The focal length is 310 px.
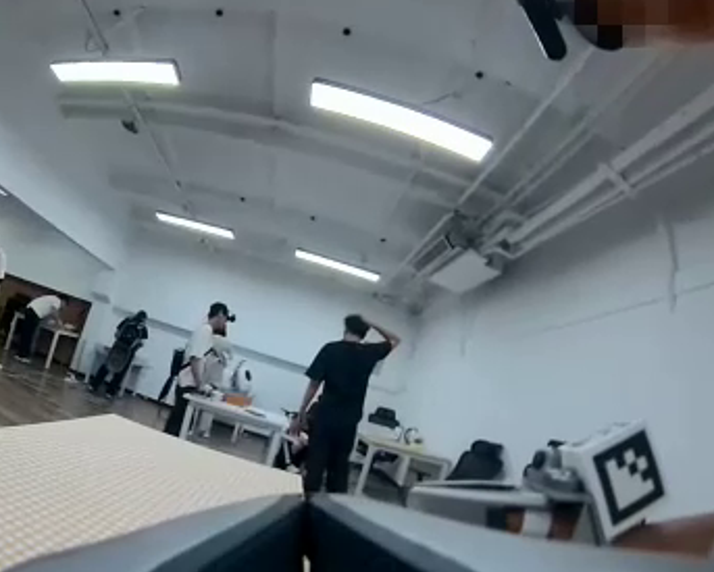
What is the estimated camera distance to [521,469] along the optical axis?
2276 mm

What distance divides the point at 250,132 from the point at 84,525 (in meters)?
3.465

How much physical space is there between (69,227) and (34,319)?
180.3 cm

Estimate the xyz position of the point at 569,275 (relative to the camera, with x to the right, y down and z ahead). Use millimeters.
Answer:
(1924, -139, 2696)

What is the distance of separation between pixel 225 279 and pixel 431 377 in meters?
3.713

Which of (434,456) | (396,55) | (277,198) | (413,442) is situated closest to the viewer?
(396,55)

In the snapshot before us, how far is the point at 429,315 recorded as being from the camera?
5403 millimetres

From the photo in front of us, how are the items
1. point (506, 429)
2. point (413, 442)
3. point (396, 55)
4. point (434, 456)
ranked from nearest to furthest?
point (396, 55) → point (506, 429) → point (434, 456) → point (413, 442)

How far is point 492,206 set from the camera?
3.340m

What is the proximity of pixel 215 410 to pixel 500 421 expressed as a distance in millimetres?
2615

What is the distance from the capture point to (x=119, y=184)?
399.8cm

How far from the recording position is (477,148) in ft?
6.642

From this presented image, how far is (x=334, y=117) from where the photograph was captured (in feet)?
9.703

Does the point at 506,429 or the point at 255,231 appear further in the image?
the point at 255,231

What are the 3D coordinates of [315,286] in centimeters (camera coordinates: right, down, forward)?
(-70.7, -0.8, 538.5)

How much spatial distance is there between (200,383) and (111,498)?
2.138m

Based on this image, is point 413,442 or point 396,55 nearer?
point 396,55

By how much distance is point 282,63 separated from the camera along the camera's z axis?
248.1cm

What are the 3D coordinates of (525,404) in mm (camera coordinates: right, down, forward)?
(1548, 1009, 2608)

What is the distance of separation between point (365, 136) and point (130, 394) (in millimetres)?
5228

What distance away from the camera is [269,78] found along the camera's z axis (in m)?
2.651

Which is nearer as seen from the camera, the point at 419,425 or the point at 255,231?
the point at 419,425

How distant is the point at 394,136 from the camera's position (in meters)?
3.021
